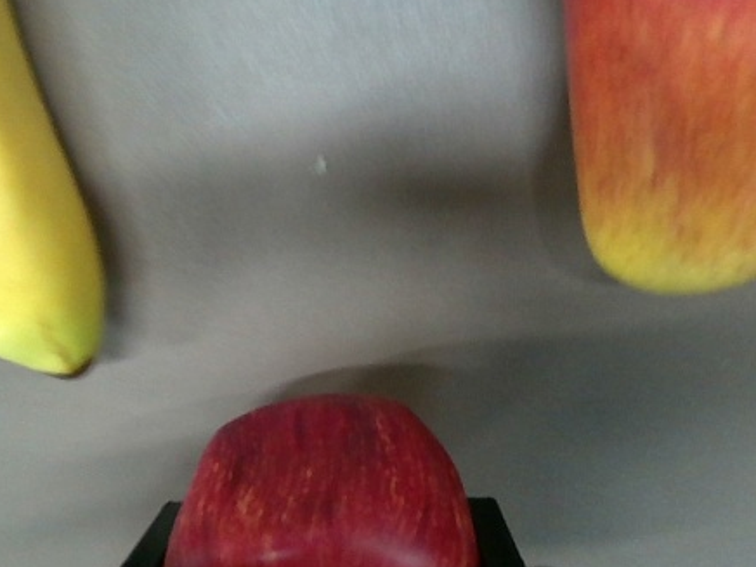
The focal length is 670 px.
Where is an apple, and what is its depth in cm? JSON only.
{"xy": [325, 562], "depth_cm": 11.6}
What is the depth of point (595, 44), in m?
0.117
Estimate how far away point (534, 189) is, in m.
0.160
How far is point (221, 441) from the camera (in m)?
0.144
